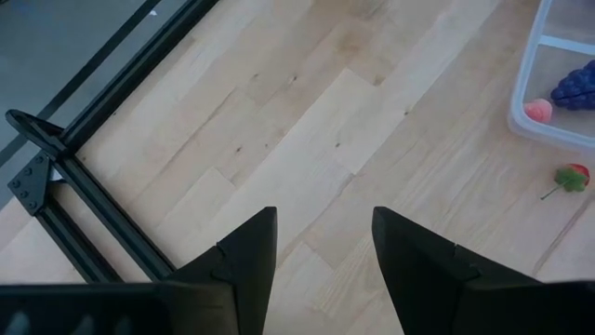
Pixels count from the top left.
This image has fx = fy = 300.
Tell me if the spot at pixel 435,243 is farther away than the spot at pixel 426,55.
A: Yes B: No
B
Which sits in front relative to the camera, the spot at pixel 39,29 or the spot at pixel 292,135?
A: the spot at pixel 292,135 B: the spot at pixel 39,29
A
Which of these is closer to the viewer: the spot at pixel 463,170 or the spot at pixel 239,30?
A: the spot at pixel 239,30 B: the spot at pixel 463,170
B
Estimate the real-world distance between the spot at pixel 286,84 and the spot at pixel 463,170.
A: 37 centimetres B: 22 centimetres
B
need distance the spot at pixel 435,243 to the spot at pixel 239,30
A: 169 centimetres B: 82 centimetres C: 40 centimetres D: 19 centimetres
C
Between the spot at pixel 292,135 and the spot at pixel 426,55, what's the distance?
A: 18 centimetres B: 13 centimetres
A
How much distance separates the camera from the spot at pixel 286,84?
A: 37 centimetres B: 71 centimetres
A
